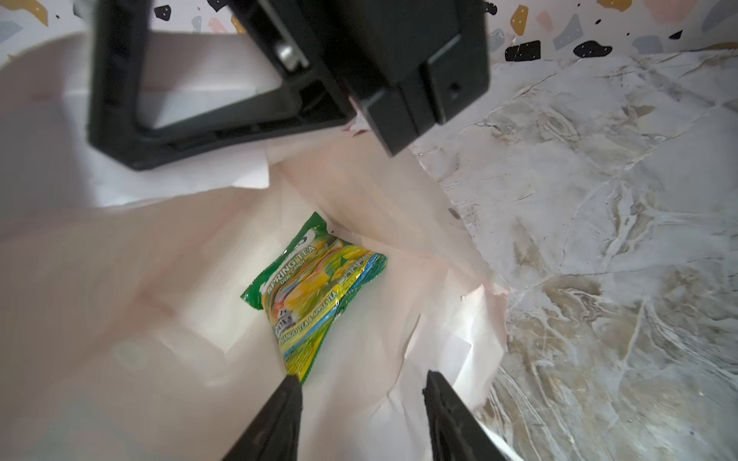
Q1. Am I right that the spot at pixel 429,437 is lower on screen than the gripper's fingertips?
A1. yes

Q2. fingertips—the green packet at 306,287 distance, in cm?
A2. 14.8

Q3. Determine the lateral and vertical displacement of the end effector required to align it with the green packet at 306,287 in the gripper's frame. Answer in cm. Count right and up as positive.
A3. [-5.3, -5.3]

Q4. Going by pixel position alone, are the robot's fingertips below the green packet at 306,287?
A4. yes

